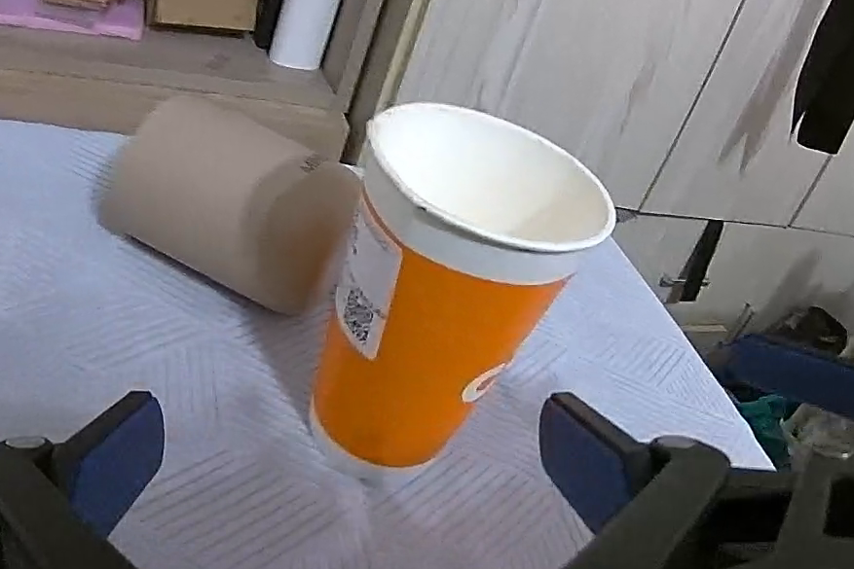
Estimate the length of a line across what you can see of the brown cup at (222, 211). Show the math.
Physical span: about 7.5 cm
Opposite edges: (192, 271), (267, 126)
Span in pixels = sqrt((267 - 192)^2 + (271 - 126)^2) = 163 px
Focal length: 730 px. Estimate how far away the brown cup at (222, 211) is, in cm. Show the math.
Depth = focal length * physical span / span in pixels = 730 * 7.5 / 163 = 33.6 cm
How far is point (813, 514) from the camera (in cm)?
6.9
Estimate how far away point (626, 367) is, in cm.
39.7
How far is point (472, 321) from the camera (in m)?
0.222
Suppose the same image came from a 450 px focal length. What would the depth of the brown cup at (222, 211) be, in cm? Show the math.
Depth = focal length * physical span / span in pixels = 450 * 7.5 / 163 = 20.7 cm
